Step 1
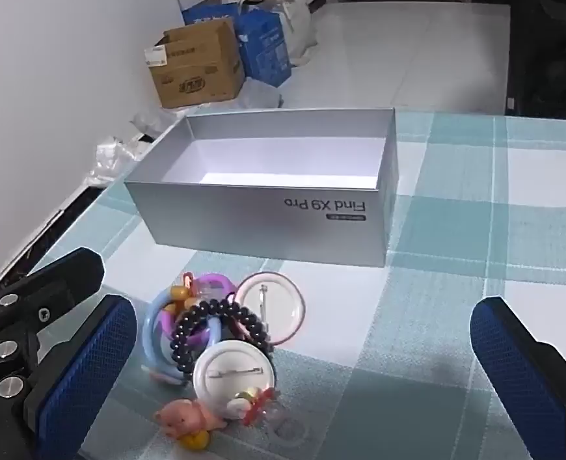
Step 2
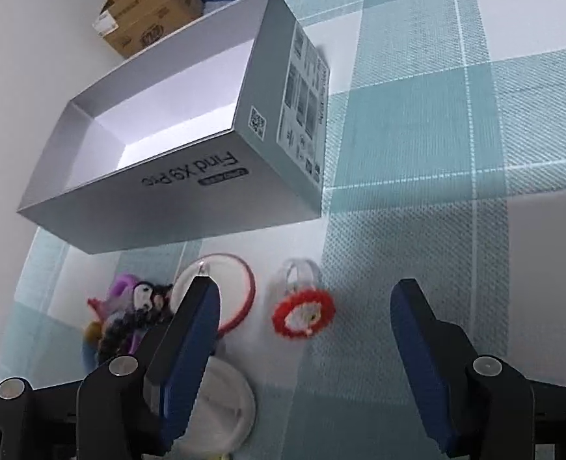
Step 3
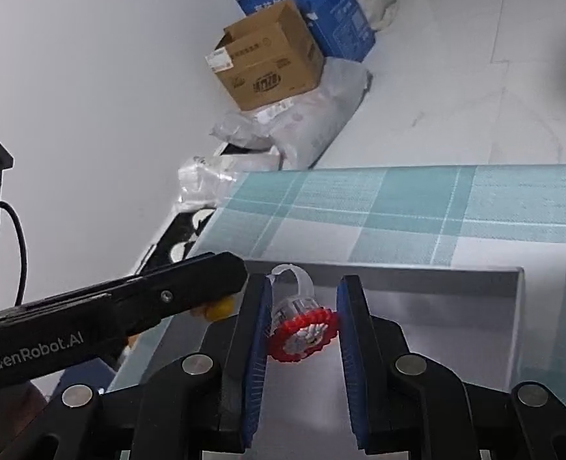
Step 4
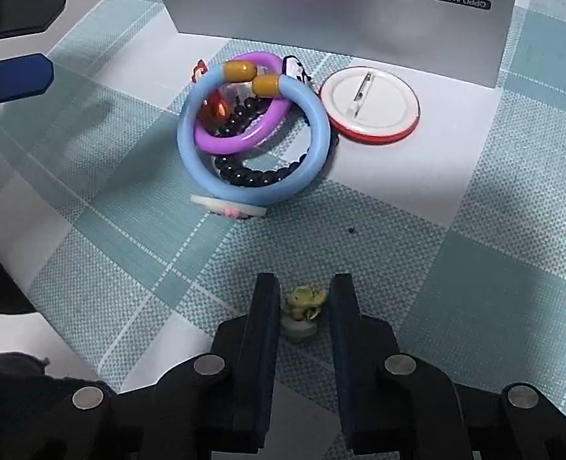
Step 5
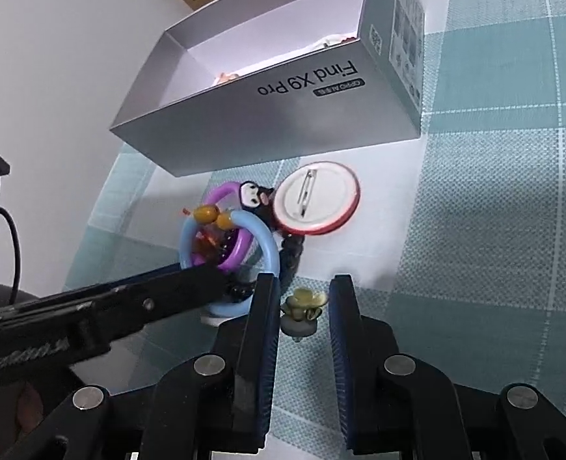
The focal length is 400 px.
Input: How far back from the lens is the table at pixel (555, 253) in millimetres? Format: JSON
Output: {"result_mm": 118}
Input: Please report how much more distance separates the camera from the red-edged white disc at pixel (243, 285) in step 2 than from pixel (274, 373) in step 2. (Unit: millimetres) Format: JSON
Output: {"result_mm": 25}
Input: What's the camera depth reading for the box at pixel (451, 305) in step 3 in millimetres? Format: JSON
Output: {"result_mm": 179}
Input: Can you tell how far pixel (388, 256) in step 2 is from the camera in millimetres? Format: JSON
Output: {"result_mm": 148}
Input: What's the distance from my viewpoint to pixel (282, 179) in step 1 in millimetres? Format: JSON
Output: {"result_mm": 342}
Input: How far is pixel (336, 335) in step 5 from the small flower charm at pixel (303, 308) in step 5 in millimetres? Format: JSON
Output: {"result_mm": 27}
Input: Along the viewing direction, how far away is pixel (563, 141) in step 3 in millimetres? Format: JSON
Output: {"result_mm": 676}
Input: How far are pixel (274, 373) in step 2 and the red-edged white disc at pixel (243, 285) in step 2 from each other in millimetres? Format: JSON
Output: {"result_mm": 43}
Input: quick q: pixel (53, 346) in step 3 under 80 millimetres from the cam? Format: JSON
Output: {"result": false}
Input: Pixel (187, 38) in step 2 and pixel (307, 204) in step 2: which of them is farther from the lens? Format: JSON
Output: {"result": "pixel (187, 38) in step 2"}
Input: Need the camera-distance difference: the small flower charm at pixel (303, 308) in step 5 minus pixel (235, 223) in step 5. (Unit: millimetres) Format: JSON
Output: {"result_mm": -57}
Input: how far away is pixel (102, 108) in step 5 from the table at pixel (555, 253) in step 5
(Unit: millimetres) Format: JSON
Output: {"result_mm": 1129}
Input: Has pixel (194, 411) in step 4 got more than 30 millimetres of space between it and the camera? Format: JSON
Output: {"result": true}
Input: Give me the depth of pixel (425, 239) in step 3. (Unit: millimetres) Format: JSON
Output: {"result_mm": 246}
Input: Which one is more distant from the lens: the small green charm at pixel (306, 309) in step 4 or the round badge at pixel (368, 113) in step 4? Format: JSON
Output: {"result": "round badge"}
